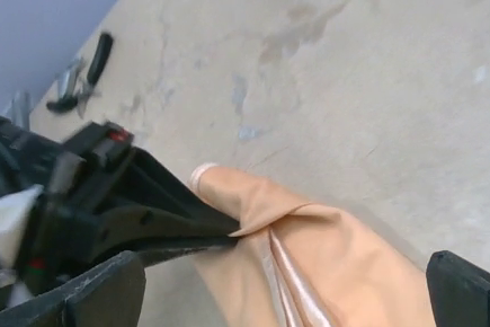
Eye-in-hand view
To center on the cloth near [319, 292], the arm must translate right.
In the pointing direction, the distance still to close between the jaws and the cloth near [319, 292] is 0.046 meters.
